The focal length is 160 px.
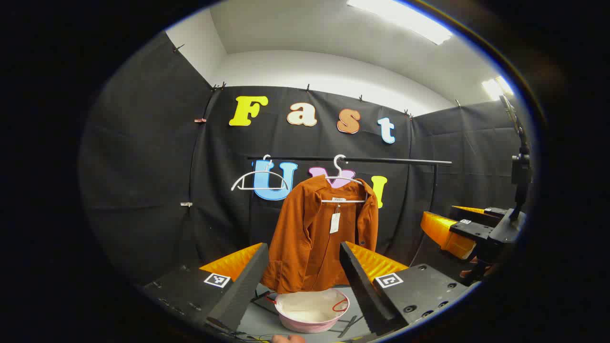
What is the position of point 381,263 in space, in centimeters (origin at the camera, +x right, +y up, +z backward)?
(6.3, -8.3, -9.4)

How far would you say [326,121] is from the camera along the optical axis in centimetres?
113.5

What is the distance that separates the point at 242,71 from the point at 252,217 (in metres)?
1.663

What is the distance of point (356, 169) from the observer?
1.110 metres

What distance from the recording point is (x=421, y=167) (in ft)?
3.337

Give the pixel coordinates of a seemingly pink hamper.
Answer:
[312, 309]

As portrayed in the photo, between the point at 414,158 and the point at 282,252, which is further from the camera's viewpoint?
the point at 414,158

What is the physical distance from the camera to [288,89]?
1.108m

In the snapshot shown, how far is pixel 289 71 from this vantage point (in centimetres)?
129.2

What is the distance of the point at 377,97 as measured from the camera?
1300 millimetres

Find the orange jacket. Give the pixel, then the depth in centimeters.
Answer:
[324,234], 58.5 centimeters

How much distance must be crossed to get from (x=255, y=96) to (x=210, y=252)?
152.5 cm

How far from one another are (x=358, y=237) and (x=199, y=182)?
111.9 centimetres

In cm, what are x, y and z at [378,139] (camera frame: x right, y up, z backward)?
(61.6, 33.4, -114.8)

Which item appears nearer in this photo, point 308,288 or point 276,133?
point 308,288

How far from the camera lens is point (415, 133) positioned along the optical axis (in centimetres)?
111.9

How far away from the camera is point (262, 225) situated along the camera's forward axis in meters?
1.015

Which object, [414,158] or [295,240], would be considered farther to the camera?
[414,158]

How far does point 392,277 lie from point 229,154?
115.8cm
